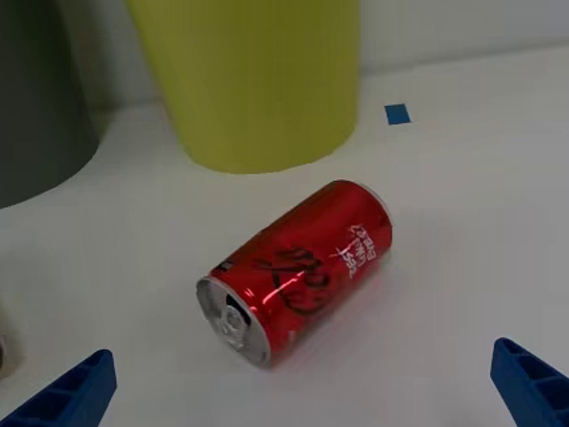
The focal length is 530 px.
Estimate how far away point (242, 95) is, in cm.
37.7
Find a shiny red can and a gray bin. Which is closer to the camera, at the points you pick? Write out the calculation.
Shiny red can: pixel (299, 269), depth ≈ 25.3 cm
Gray bin: pixel (26, 46), depth ≈ 39.0 cm
Compare the depths: 25.3 < 39.0
Answer: shiny red can
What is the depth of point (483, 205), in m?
0.351
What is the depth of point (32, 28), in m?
0.394
